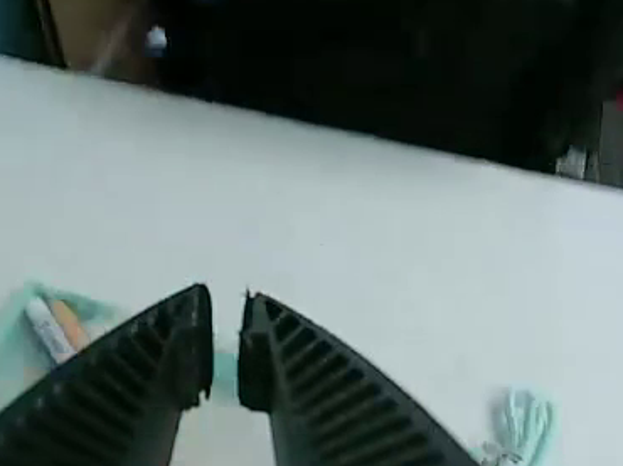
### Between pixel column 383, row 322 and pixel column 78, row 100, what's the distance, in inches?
12.5

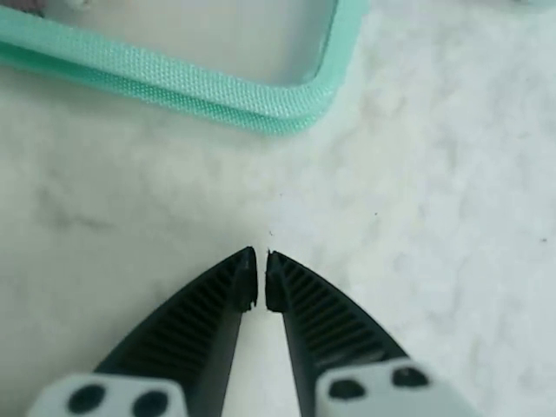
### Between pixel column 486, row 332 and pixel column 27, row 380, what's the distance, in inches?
7.5

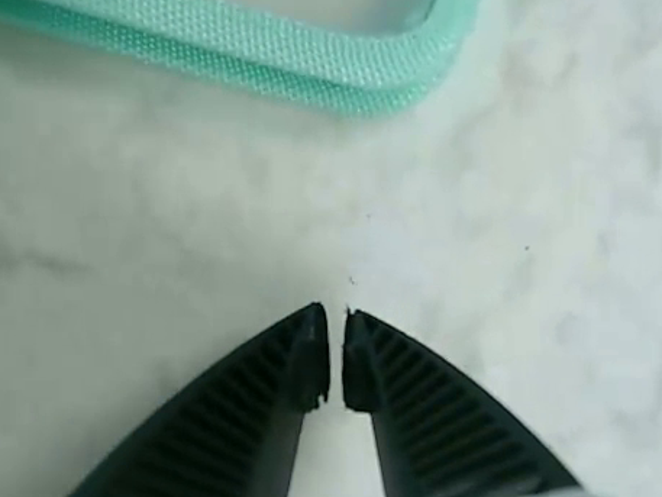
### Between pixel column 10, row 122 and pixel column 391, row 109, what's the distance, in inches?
3.7

